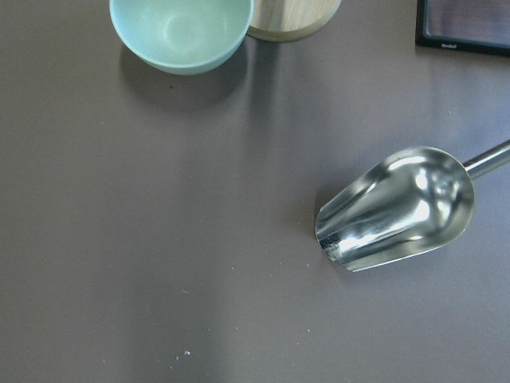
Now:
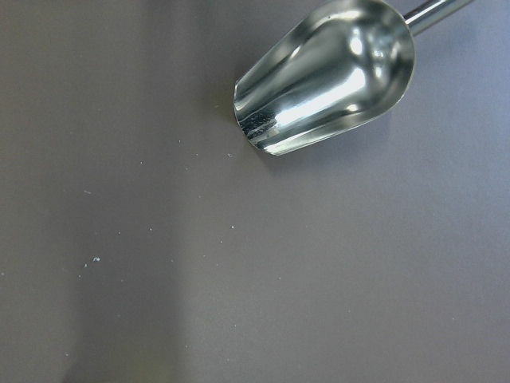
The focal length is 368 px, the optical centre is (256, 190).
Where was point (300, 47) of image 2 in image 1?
[374, 184]
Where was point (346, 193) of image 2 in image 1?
[409, 306]
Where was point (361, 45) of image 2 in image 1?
[426, 182]
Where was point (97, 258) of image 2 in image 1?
[188, 352]
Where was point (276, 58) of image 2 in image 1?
[355, 191]
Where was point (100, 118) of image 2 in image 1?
[201, 228]
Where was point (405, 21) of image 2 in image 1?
[464, 168]
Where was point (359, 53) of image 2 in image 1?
[424, 188]
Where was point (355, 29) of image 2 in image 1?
[421, 169]
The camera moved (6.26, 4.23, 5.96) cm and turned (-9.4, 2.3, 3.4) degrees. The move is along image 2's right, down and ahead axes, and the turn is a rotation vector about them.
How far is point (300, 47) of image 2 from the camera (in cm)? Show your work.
In image 1: (374, 184)
Lens distortion: small
Corrected for the turn = (374, 184) rotated by (9.4, -2.3, -3.4) degrees = (357, 117)
Shift in y = 117 - 47 = 70 px
Pixels from centre = 117 - 190 = -73 px
Depth = (focal length × move down - pixels from centre × move ahead) / shift = (368 × 4.23 - (-73) × 5.96) / 70 = (1556.64 - (-435.08)) / 70 = 1991.72 / 70 = 28.5 cm
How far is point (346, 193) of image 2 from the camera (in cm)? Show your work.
In image 1: (409, 306)
Lens distortion: small
Corrected for the turn = (409, 306) rotated by (9.4, -2.3, -3.4) degrees = (392, 233)
Shift in x = 392 - 346 = 46 px
Pixels from centre = 392 - 256 = 136 px
Depth = (focal length × move right - pixels from centre × move ahead) / shift = (368 × 6.26 - 136 × 5.96) / 46 = (2303.68 - 810.56) / 46 = 1493.12 / 46 = 32.5 cm
